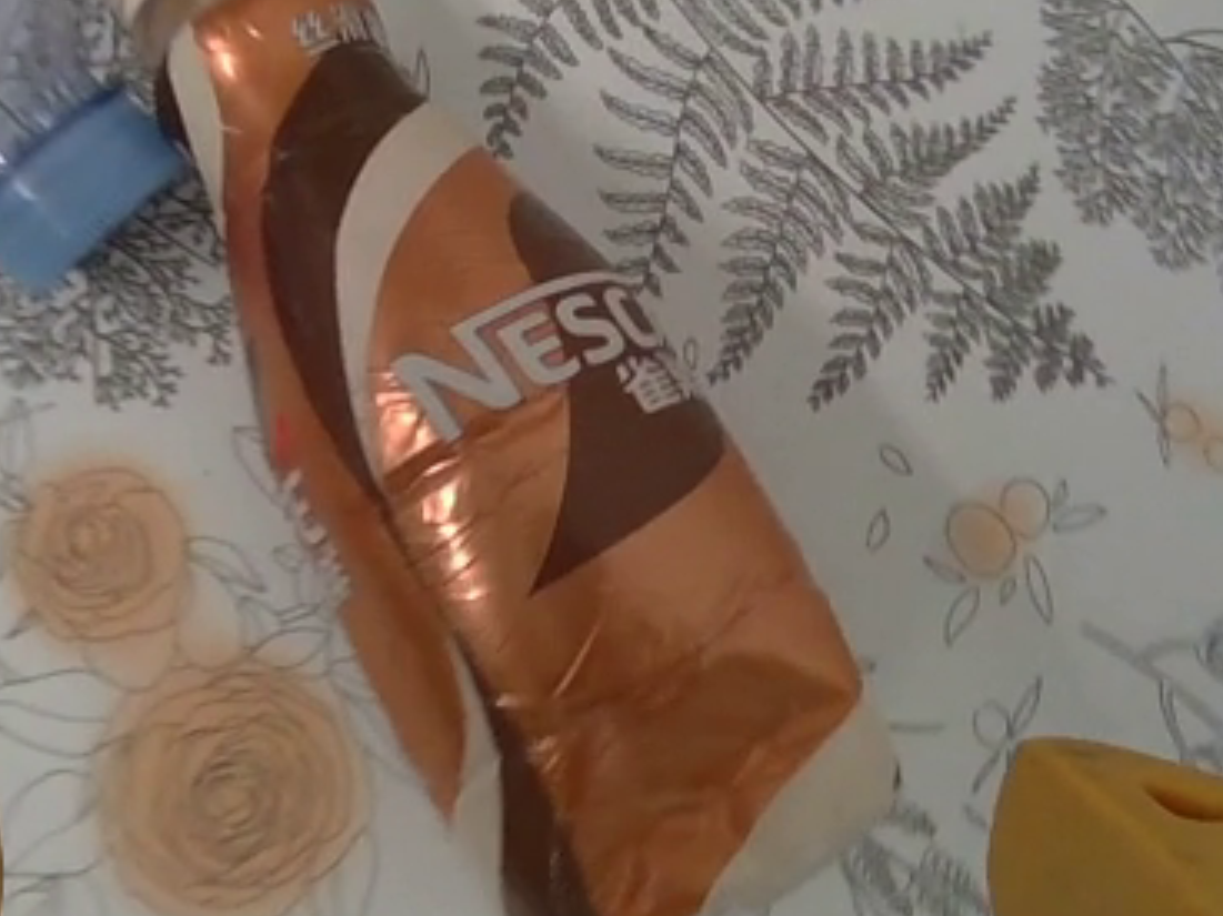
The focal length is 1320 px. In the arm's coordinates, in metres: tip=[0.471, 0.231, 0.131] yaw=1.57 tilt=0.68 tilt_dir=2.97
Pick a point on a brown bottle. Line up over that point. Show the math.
Brown bottle: pixel (591, 624)
Going straight down, the gripper lands at: (417, 725)
Gap right in the image ≈ 0.019 m
Gap up in the image ≈ 0.012 m
Image right, in the arm's axes = (cos(yaw), sin(yaw)) = (cos(1.57), sin(1.57)) = (0.001, 1.000)
Image up, in the arm's axes = (-sin(yaw), cos(yaw)) = (-1.000, 0.001)
Move = gap right × image right + gap up × image up = 0.019 × (0.001, 1.000) + 0.012 × (-1.000, 0.001) = (-0.012, 0.019) m
Goal = tip + move = (0.471, 0.231) + (-0.012, 0.019) = (0.459, 0.250) m
Length of the move = √((-0.012)² + 0.019²) = 0.022 m
Lined up before moving (within 0.02 m)? 0.022 ≥ 0.02, so no
